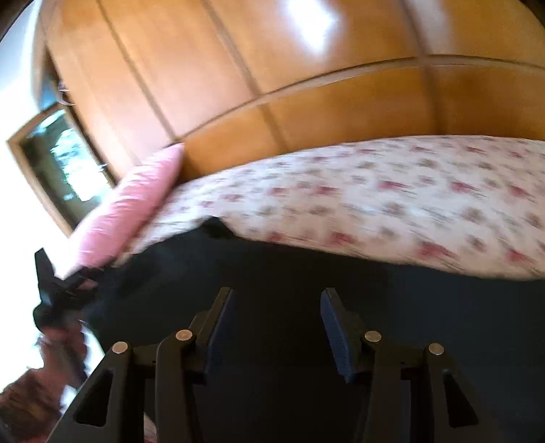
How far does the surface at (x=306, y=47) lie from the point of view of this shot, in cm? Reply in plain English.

The distance between the lens and the surface at (x=306, y=47) is 35.1 cm.

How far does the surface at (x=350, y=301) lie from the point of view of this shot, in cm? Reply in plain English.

The distance between the lens and the surface at (x=350, y=301) is 16.7 cm.

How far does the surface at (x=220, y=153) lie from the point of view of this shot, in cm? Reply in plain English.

The distance between the lens and the surface at (x=220, y=153) is 66.6 cm.

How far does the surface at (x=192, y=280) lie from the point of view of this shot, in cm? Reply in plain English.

The distance between the lens and the surface at (x=192, y=280) is 26.0 cm.

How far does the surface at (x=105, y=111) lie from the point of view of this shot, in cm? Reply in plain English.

The distance between the lens and the surface at (x=105, y=111) is 74.6 cm.

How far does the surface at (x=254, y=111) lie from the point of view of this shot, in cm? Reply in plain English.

The distance between the lens and the surface at (x=254, y=111) is 51.7 cm.

